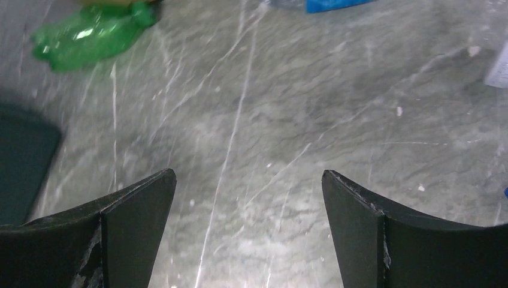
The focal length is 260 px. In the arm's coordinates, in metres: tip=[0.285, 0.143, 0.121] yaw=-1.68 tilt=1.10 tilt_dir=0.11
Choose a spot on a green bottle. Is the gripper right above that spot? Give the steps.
Green bottle: pixel (99, 31)
Where the gripper would land: (299, 182)
Error right in the picture ≈ -0.244 m
Error up in the picture ≈ 0.196 m
Picture right, in the arm's axes = (cos(yaw), sin(yaw)) = (cos(-1.68), sin(-1.68)) = (-0.109, -0.994)
Picture up, in the arm's axes = (-sin(yaw), cos(yaw)) = (0.994, -0.109)
Move = error right × picture right + error up × picture up = -0.244 × (-0.109, -0.994) + 0.196 × (0.994, -0.109) = (0.221, 0.221) m
Target = tip + move = (0.285, 0.143) + (0.221, 0.221) = (0.506, 0.364) m
Distance to move = √(0.221² + 0.221²) = 0.313 m
Lined up (within 0.02 m)? 0.313 ≥ 0.02, so no
